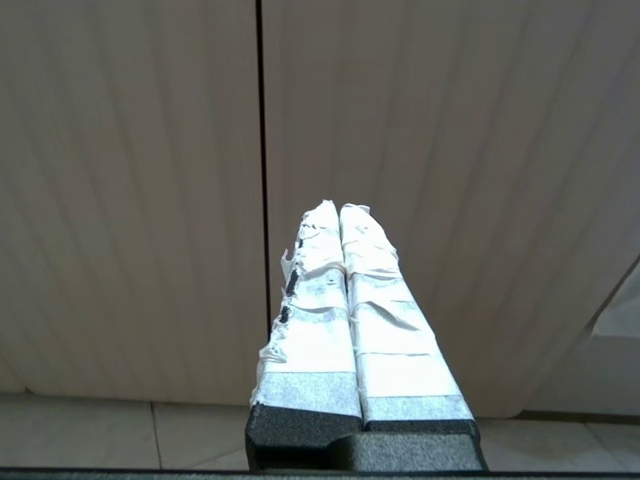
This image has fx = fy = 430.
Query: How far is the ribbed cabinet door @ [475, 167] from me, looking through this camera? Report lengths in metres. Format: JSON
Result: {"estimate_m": 0.414}
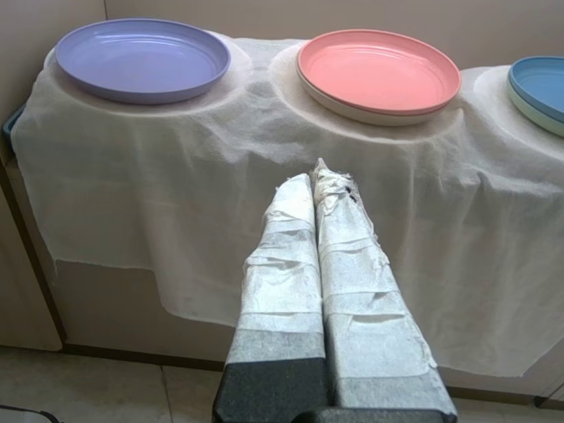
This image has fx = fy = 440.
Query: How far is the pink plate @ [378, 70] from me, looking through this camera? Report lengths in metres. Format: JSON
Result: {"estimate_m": 0.568}
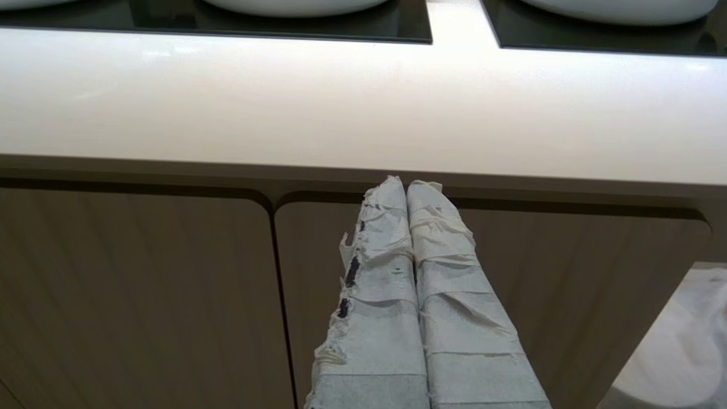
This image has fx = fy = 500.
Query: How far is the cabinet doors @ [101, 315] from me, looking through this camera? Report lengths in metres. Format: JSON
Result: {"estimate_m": 0.566}
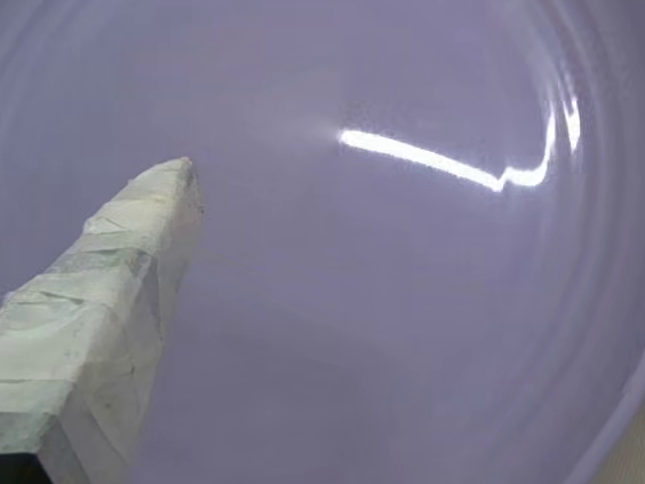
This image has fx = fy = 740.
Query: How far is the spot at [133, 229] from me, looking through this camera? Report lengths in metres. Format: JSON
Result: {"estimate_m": 0.107}
